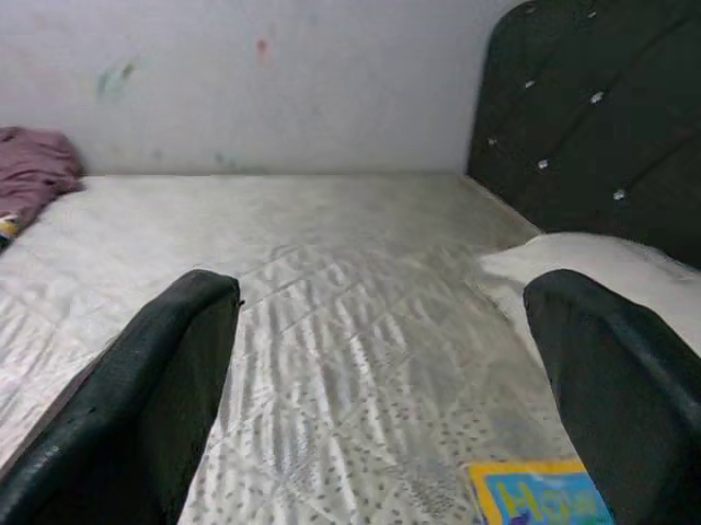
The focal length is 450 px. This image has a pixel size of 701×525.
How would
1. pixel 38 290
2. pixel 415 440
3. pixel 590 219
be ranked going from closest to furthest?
pixel 415 440
pixel 38 290
pixel 590 219

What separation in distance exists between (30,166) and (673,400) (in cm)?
143.0

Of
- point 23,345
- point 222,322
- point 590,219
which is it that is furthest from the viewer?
point 590,219

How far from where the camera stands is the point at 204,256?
932 mm

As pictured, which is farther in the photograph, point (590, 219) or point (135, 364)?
point (590, 219)

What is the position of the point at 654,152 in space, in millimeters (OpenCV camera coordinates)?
(562, -196, 830)

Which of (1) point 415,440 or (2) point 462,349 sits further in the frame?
(2) point 462,349

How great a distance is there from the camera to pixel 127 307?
763 millimetres

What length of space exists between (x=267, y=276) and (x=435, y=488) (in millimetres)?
512

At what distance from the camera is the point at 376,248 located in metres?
1.007

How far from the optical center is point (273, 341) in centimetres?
70.3

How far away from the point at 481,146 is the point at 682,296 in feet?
3.039

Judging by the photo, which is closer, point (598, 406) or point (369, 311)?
point (598, 406)

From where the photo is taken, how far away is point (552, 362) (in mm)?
95

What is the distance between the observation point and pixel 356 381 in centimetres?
63.9

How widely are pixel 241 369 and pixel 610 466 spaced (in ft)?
2.028

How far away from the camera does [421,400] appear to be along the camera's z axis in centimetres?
61.3

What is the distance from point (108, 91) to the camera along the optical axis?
4.151 feet

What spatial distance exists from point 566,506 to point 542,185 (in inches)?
32.78

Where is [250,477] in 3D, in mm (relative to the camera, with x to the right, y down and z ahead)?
(-115, 247, 497)

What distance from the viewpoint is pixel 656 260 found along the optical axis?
26.71 inches

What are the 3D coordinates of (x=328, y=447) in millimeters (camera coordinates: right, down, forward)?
(-30, 231, 538)

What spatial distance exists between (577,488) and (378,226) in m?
0.723
